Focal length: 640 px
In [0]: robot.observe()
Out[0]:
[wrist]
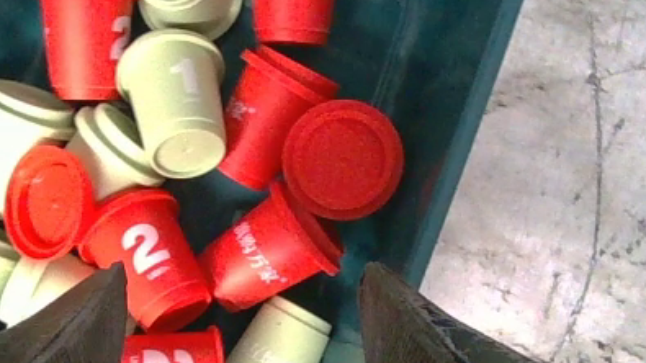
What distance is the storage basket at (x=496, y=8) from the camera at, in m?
0.172 metres
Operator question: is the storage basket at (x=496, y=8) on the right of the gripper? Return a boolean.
True
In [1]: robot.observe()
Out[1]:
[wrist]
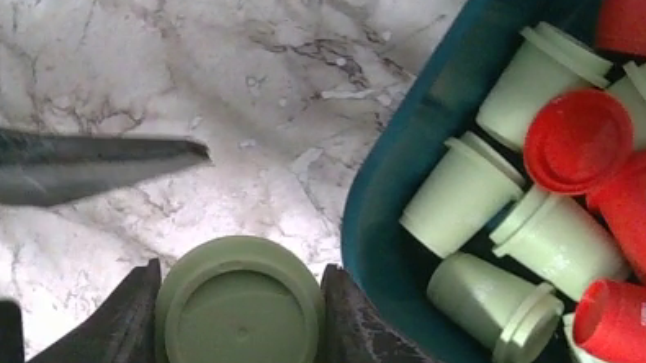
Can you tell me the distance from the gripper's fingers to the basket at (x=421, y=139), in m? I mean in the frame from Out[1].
0.117 metres
